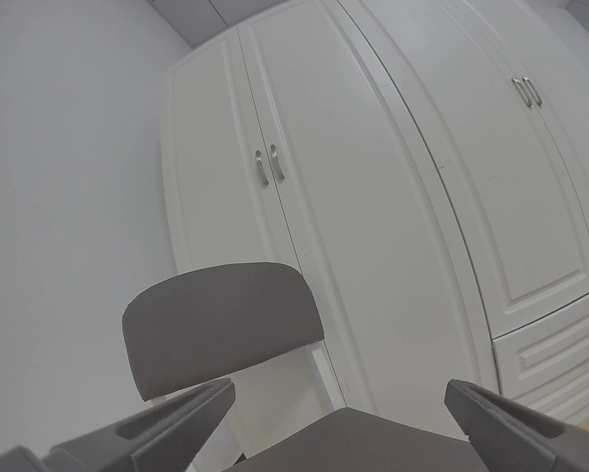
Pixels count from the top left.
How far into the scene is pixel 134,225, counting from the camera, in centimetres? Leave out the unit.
85
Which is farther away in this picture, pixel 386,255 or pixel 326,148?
pixel 326,148
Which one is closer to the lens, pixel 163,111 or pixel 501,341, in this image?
pixel 501,341
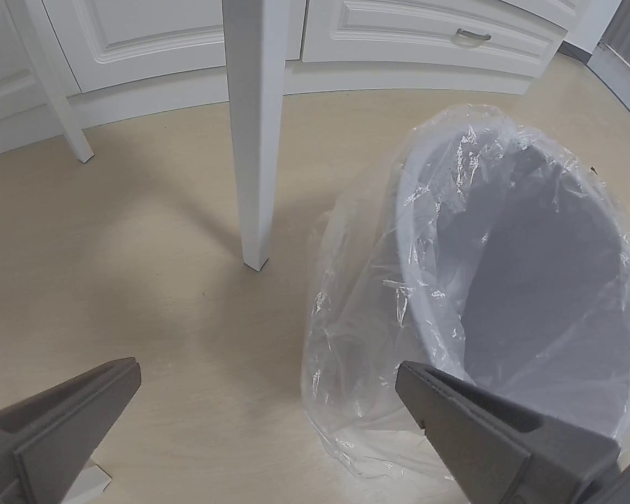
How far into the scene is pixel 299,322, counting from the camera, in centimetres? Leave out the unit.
34
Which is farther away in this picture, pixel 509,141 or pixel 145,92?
pixel 145,92
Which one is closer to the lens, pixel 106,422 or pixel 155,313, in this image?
pixel 106,422
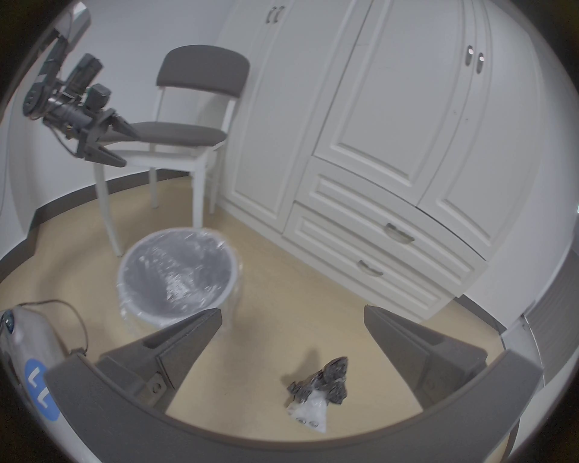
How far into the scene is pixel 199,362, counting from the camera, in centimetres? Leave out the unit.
29
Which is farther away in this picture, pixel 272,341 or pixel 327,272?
pixel 327,272
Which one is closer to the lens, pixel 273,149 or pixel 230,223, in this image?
pixel 273,149
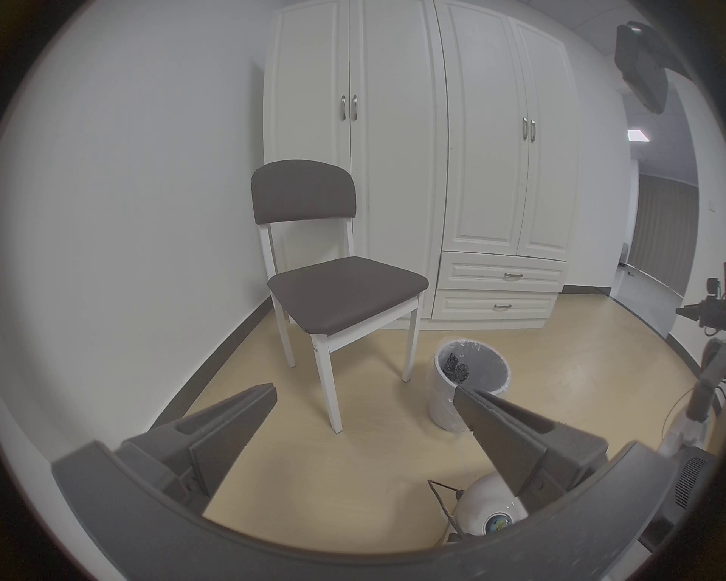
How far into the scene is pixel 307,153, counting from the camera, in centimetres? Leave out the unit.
70
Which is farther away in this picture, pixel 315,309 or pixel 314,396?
pixel 314,396
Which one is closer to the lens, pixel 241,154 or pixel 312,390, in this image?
pixel 312,390
